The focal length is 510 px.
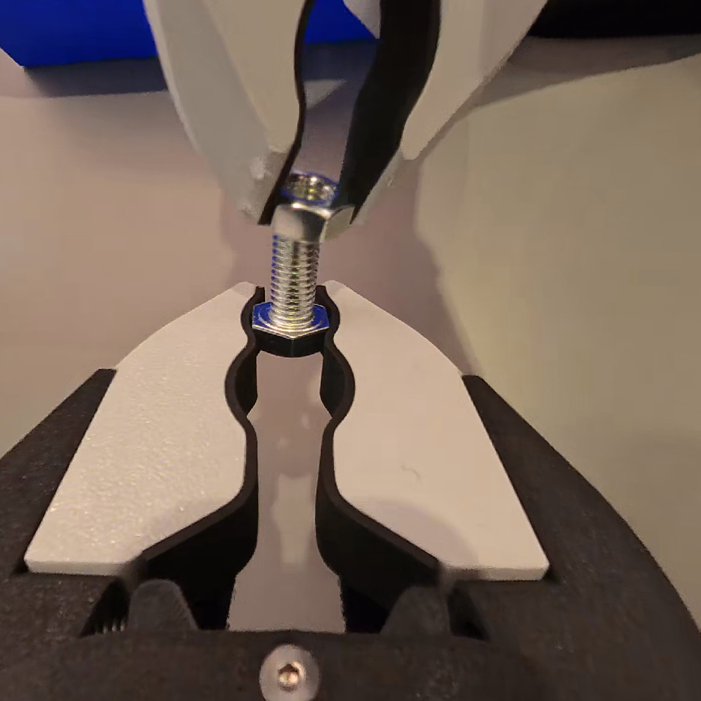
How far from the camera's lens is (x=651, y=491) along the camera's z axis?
0.753 ft

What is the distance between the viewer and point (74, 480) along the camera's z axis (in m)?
0.070

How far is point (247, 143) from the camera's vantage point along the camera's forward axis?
7.7cm

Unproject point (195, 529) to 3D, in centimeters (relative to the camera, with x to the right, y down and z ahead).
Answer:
(-2.1, 2.3, 6.7)

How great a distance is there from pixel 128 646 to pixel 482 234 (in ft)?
0.795

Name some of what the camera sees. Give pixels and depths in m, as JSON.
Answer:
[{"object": "silver hex nut", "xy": [307, 208], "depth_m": 0.091}, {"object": "grey table", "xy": [608, 305], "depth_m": 0.248}, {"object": "silver bolt", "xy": [292, 269], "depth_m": 0.101}]

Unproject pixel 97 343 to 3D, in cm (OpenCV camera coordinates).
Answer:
(-13.5, -0.4, 25.5)

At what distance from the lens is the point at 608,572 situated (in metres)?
0.069

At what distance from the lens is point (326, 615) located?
22.2cm

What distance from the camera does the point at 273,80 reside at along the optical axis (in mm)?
70

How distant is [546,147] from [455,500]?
0.806 ft

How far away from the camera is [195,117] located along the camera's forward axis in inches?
2.97

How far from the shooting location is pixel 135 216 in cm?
27.1
